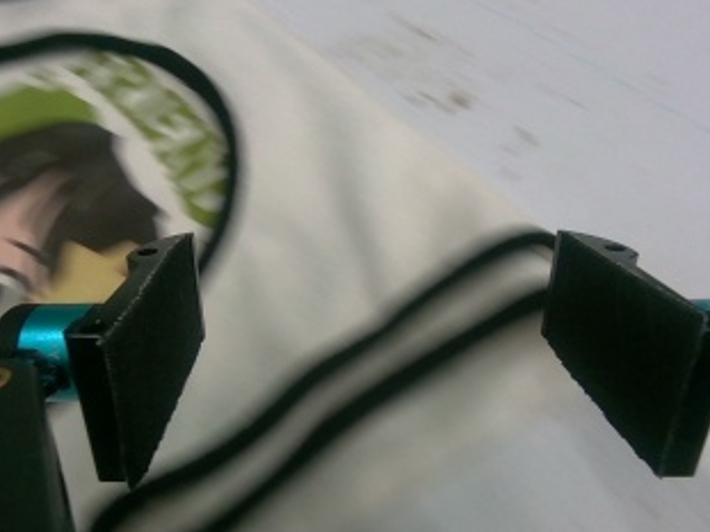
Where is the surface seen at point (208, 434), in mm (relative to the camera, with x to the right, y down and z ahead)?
(-38, 44, 127)

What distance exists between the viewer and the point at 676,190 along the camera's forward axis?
0.180 metres

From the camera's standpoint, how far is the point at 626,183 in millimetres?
181

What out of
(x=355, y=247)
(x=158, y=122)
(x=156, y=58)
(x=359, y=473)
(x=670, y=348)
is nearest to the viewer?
(x=670, y=348)

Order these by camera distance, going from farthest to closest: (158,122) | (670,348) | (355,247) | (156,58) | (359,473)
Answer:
1. (156,58)
2. (158,122)
3. (355,247)
4. (359,473)
5. (670,348)

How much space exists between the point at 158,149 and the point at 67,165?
36 millimetres

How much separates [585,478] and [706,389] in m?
0.066

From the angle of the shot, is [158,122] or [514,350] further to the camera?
[158,122]

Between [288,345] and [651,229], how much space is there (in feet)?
0.413

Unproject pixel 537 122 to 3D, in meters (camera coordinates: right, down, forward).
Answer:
(0.072, -0.057, 0.200)

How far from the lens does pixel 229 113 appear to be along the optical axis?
0.661 ft

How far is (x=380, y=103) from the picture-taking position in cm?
20.4

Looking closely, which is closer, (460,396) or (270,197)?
(460,396)

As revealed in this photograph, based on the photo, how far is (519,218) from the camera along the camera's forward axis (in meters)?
0.168

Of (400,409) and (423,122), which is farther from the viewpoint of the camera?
(423,122)

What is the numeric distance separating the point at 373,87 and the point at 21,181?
0.145 m

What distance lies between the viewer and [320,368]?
13.8cm

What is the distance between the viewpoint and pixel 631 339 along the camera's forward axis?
0.082m

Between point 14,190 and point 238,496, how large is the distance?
144 mm

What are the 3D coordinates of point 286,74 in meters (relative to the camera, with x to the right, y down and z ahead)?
(-0.030, -0.084, 0.216)

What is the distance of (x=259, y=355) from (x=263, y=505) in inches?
1.56

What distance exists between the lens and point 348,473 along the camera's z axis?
0.123 metres

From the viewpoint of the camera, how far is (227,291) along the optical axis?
0.499ft
